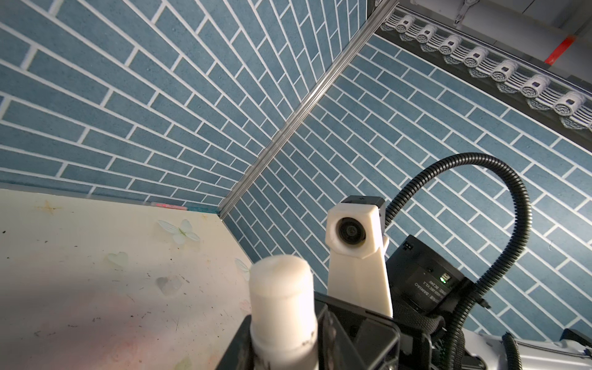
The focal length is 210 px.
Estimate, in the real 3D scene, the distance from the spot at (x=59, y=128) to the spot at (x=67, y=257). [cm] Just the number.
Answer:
20.7
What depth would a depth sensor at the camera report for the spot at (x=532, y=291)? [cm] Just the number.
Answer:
50.7
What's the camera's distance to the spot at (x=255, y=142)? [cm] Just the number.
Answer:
72.0
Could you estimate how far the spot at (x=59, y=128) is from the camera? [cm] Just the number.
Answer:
35.6
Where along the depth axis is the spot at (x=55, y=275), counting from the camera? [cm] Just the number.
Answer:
29.8
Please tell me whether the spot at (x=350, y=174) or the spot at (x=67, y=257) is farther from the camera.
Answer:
spot at (x=350, y=174)
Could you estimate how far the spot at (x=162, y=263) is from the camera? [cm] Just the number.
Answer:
44.8
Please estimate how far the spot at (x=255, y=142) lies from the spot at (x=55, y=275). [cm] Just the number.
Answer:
55.8
